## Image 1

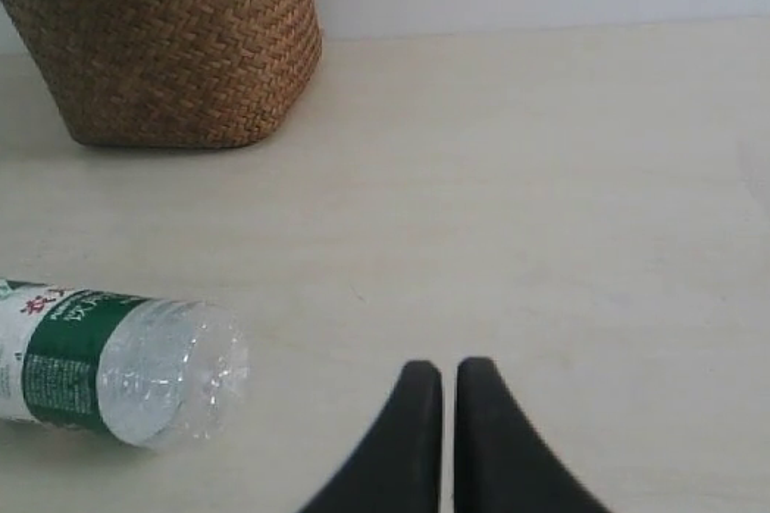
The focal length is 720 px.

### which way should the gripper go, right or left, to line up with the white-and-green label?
Left.

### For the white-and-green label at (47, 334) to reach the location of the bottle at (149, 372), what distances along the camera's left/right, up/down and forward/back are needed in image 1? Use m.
Right 0.039 meters, down 0.016 meters, forward 0.002 meters.

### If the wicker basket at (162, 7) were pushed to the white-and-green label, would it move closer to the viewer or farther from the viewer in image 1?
Closer.

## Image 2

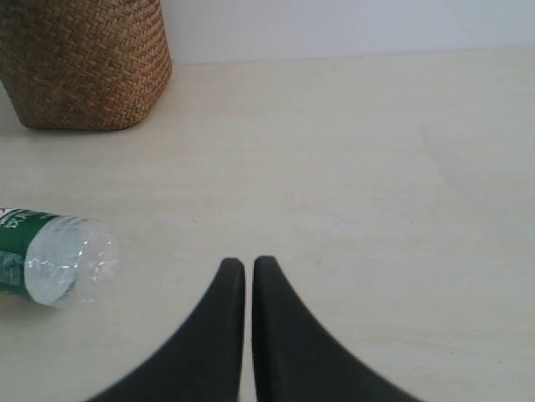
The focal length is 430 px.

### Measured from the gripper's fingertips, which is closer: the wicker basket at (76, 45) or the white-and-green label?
The white-and-green label.

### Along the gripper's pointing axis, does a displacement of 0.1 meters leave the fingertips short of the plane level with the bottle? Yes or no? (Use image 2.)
Yes.

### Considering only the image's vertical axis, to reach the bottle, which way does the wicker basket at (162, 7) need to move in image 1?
Down.

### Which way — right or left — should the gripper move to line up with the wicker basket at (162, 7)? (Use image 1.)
Left.

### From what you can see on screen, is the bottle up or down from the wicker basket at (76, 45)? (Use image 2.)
Down.

